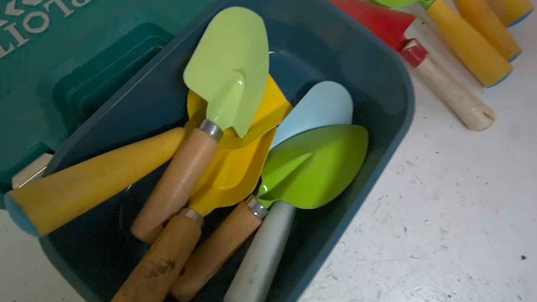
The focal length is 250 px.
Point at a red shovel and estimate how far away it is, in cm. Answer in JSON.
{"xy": [387, 23], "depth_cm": 25.1}
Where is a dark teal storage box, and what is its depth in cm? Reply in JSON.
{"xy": [323, 46], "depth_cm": 22.2}
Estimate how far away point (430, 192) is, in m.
0.237
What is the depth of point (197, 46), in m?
0.172
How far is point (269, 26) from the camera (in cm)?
22.7
